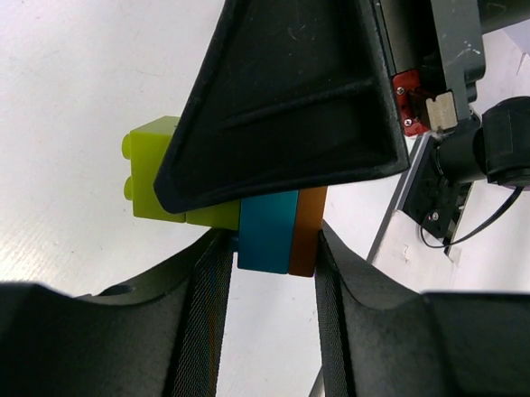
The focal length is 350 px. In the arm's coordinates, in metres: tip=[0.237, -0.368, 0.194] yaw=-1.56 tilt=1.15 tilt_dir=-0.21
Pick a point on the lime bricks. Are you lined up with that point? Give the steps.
Lime bricks: at (155, 170)
Spot straight below the gripper: (273, 224)
Error right in the picture ≈ -0.050 m
Error up in the picture ≈ 0.015 m
Picture right, in the arm's axes = (cos(yaw), sin(yaw)) = (cos(-1.56), sin(-1.56)) = (0.011, -1.000)
Picture up, in the arm's axes = (-sin(yaw), cos(yaw)) = (1.000, 0.011)
Move = error right × picture right + error up × picture up = -0.050 × (0.011, -1.000) + 0.015 × (1.000, 0.011) = (0.014, 0.050) m
Target = tip + move = (0.237, -0.368) + (0.014, 0.050) = (0.251, -0.318) m
Length of the move = √(0.014² + 0.050²) = 0.052 m
Lined up (within 0.02 m)? 0.052 ≥ 0.02, so no
